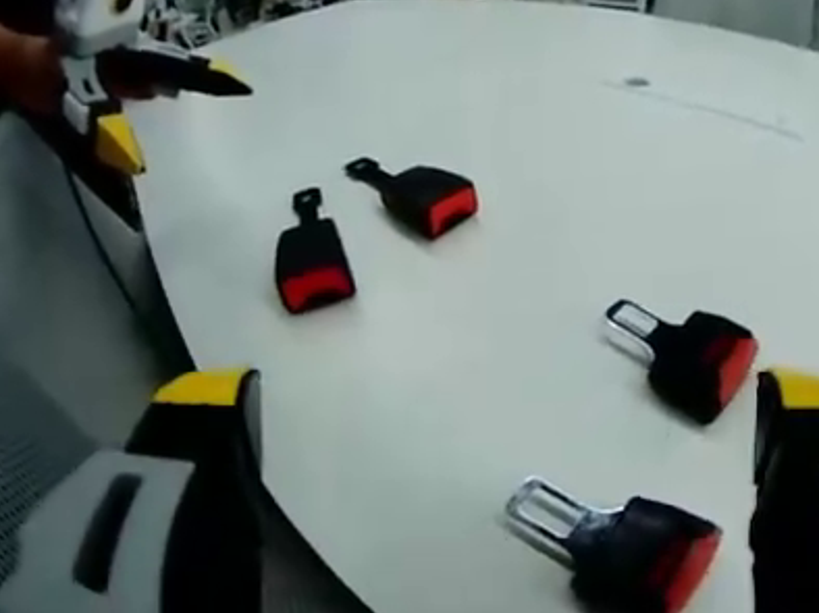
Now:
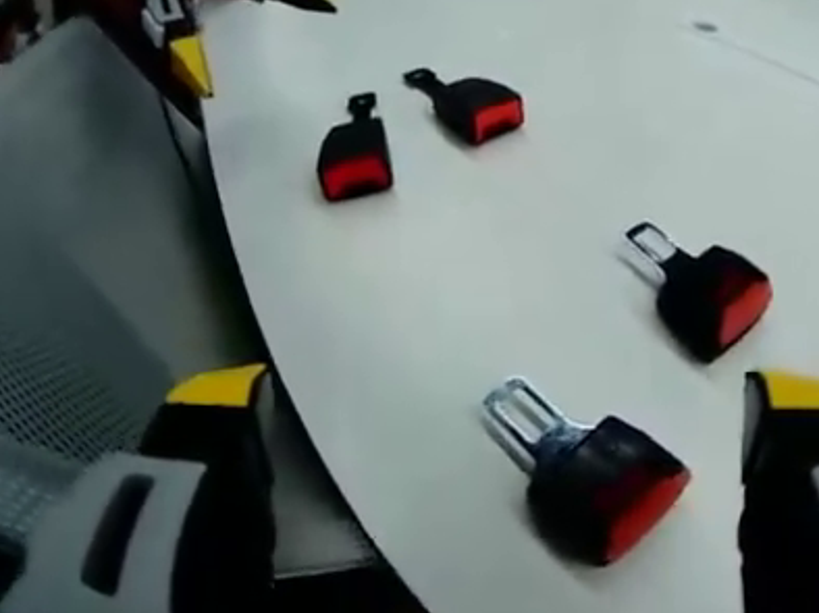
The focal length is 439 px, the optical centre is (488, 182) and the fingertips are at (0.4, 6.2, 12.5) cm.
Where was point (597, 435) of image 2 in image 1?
[627, 516]
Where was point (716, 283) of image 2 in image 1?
[703, 347]
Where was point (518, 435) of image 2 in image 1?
[548, 532]
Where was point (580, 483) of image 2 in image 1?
[623, 562]
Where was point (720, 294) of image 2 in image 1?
[709, 356]
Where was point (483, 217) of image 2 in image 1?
[456, 315]
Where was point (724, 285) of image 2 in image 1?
[712, 348]
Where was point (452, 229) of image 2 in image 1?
[427, 333]
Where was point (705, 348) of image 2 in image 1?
[703, 410]
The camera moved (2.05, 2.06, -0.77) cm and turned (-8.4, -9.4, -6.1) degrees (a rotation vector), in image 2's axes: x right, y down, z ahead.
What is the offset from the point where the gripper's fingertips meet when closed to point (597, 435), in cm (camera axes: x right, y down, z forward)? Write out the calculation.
Same point in image 1: (627, 516)
Lens distortion: too large to triangulate
Estimated depth: about 14.1 cm
Right of the camera: about 4.1 cm
Down from the camera: about 9.5 cm
From the fingertips = (right, down, depth) - fingertips = (4.1, 9.5, 14.1) - (0.4, 6.2, 12.5) = (3.7, 3.3, 1.6) cm
Between the fingers? no
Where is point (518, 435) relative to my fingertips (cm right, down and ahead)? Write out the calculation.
Same point in image 1: (548, 532)
Lens distortion: significant, but it mostly cancels in the depth
Without the rotation = (548, 532) rotated by (8.4, 9.4, 6.1) degrees = (582, 452)
Shift in x = 582 - 518 = 64 px
Pixels from centre = 582 - 488 = 94 px
Depth = (focal length * move right - pixels from centre * move ahead) / shift = (439 * 2.05 - 94 * (-0.77)) / 64 = (899.95 - (-72.38)) / 64 = 972.33 / 64 = 15.2 cm
Right of the camera: about 1.2 cm
Down from the camera: about 9.9 cm
From the fingertips = (right, down, depth) - fingertips = (1.2, 9.9, 15.2) - (0.4, 6.2, 12.5) = (0.8, 3.7, 2.7) cm
Between the fingers? no
